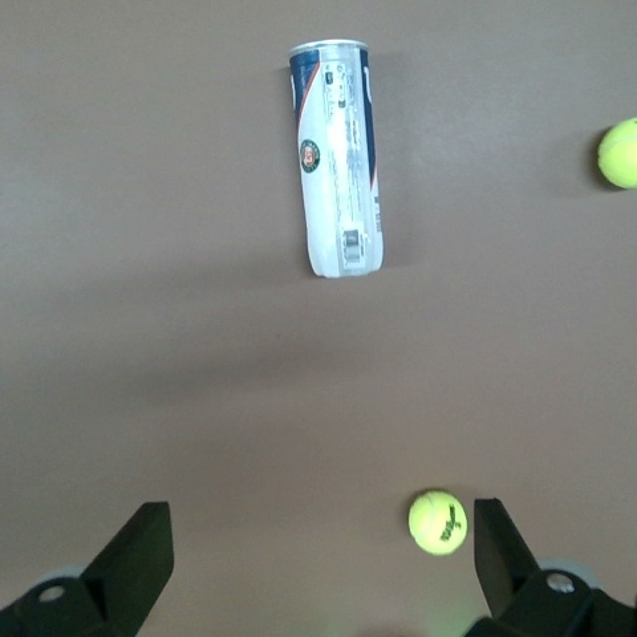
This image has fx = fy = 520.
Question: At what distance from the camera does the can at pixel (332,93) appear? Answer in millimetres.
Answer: 453 millimetres

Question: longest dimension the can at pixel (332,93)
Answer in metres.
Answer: 0.208 metres

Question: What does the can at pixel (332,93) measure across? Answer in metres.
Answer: 0.071 metres

